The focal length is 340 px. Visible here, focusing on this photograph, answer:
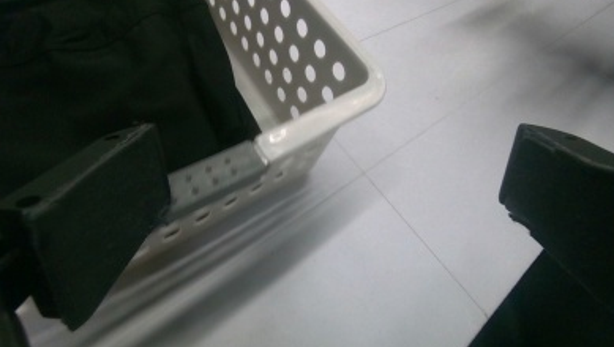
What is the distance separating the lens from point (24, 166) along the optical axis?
0.156 m

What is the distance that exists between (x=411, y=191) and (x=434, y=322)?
7.6 cm

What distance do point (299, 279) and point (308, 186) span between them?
0.175 feet

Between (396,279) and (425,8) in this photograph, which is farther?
(425,8)

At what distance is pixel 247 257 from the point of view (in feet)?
0.568

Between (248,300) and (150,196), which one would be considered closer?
(150,196)

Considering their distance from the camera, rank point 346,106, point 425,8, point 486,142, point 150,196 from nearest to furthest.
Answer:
point 150,196 → point 346,106 → point 486,142 → point 425,8

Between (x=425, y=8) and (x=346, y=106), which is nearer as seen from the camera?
(x=346, y=106)

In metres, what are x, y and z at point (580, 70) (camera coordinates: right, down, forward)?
(0.267, -0.101, 0.329)

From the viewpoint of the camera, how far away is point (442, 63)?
0.284m

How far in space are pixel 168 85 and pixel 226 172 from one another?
0.106 meters

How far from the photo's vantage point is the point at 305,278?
0.175 metres

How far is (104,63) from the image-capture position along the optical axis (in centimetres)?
18.6

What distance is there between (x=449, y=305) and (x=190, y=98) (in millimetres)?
179

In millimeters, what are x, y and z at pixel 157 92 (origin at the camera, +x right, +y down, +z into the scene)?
(-80, -43, 180)

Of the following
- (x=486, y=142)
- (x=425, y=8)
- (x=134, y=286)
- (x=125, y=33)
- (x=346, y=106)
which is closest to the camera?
(x=346, y=106)

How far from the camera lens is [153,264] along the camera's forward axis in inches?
6.38

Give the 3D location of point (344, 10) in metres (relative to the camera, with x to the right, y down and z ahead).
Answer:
(0.033, -0.140, 0.289)

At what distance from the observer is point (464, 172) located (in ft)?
0.763

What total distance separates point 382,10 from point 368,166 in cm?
16.8

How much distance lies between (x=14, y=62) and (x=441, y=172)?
0.839 ft

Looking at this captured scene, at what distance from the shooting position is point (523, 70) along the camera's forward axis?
0.307 meters

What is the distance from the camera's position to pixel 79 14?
19.9cm
